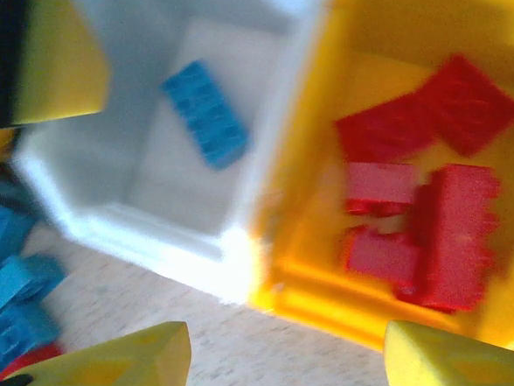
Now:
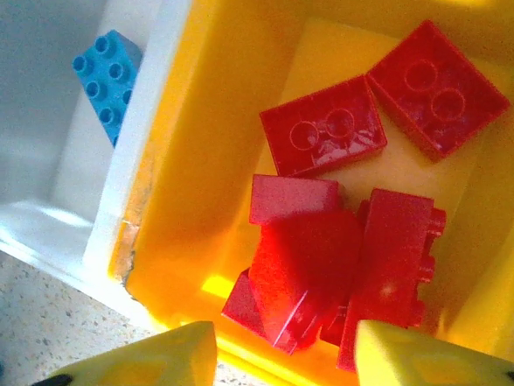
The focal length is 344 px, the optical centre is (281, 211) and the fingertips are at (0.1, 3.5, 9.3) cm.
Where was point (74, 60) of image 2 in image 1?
[164, 82]
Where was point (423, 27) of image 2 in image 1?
[456, 59]
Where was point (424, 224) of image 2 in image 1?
[485, 188]
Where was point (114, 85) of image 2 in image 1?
[201, 101]
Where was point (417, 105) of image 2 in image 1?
[455, 113]
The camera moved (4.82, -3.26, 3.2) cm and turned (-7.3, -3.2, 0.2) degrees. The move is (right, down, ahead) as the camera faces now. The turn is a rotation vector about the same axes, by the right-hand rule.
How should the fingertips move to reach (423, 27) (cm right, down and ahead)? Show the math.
In image 1: (456, 59)
Lens distortion: small
Corrected for the turn = (456, 59) rotated by (7.3, 3.2, -0.2) degrees = (494, -4)
Disparity in x = 494 - 423 = 71 px
Pixels from centre = 494 - 281 = 213 px
Depth = (focal length · move right - pixels from centre · move ahead) / disparity = (344 · 4.82 - 213 · 3.2) / 71 = (1658.08 - 681.6) / 71 = 976.48 / 71 = 13.8 cm
Right of the camera ≈ 5.8 cm
Down from the camera ≈ -7.5 cm
Offset = (right, down, depth) - fingertips = (5.8, -7.5, 13.8) - (0.1, 3.5, 9.3) = (5.7, -11.0, 4.5) cm
Between the fingers? no
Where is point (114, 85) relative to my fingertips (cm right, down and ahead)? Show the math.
In image 1: (201, 101)
Lens distortion: small
Corrected for the turn = (201, 101) rotated by (7.3, 3.2, -0.2) degrees = (217, 52)
Disparity in x = 217 - 114 = 103 px
Pixels from centre = 217 - 281 = -64 px
Depth = (focal length · move right - pixels from centre · move ahead) / disparity = (344 · 4.82 - (-64) · 3.2) / 103 = (1658.08 - (-204.8)) / 103 = 1862.88 / 103 = 18.1 cm
Right of the camera = (x - centre x) · depth / focal length = (114 - 281) · 18.1 / 344 = -8.8 cm
Down from the camera = (y - centre y) · depth / focal length = (85 - 211) · 18.1 / 344 = -6.6 cm
Offset = (right, down, depth) - fingertips = (-8.8, -6.6, 18.1) - (0.1, 3.5, 9.3) = (-8.9, -10.1, 8.8) cm
Between the fingers? no
